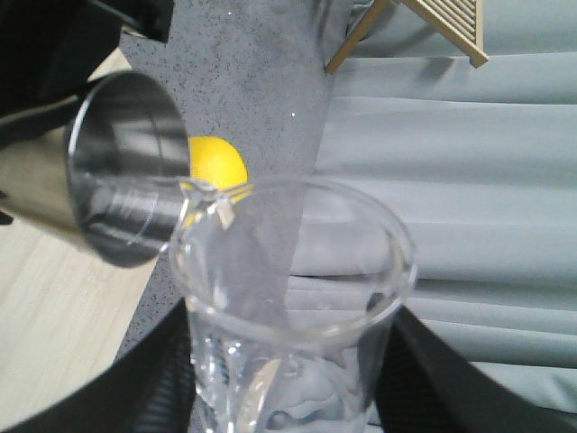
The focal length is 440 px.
Estimate the distance between the camera and pixel column 392, row 174. Reply in plain English.
The camera sees pixel column 392, row 174 at a depth of 75 cm.
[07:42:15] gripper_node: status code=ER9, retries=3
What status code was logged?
The logged status code was ER9.
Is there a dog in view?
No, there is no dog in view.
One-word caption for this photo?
Pouring
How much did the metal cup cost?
The photo can't show what the metal cup cost, so I can't tell.
